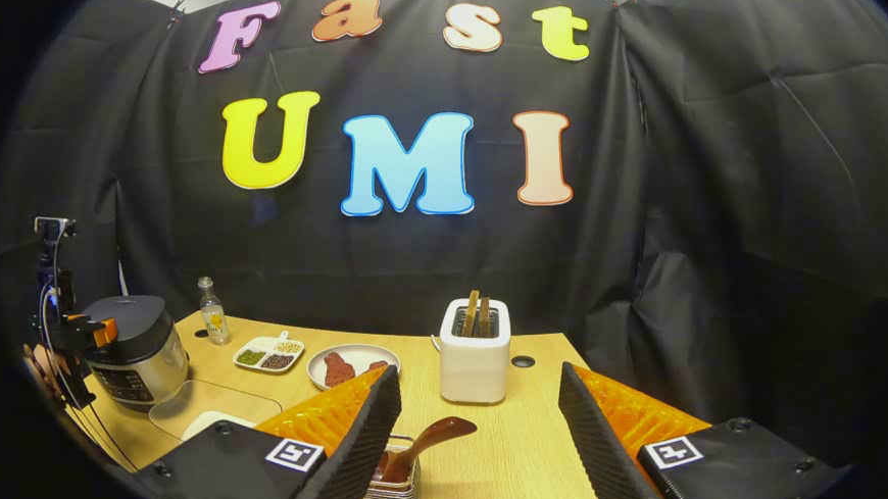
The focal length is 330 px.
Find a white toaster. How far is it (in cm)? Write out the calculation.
Position in the image: (474, 362)
Edges: (437, 349), (509, 351)
Size in pixels = √((509 - 437)² + (351 - 349)²) = 72 px
Actual size ≈ 12.2 cm
Depth = focal length × actual size / size in pixels = 330 × 12.2 / 72 = 55.9 cm
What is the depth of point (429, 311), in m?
0.89
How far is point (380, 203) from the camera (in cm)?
83.0
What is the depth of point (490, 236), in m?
0.89
